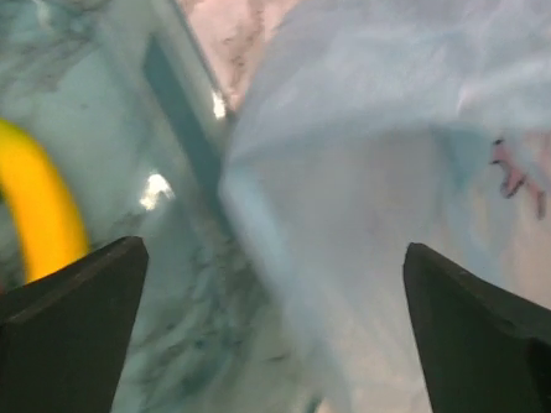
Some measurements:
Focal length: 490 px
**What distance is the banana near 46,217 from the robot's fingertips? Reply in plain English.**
The separation between the fingertips and the banana near 46,217 measures 17.6 cm.

